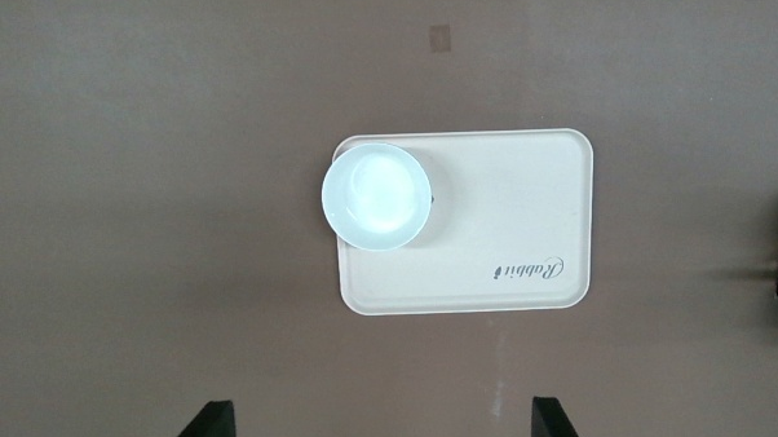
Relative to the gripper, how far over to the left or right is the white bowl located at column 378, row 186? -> left: 3.6 centimeters
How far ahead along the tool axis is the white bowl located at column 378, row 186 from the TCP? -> approximately 42.3 centimeters
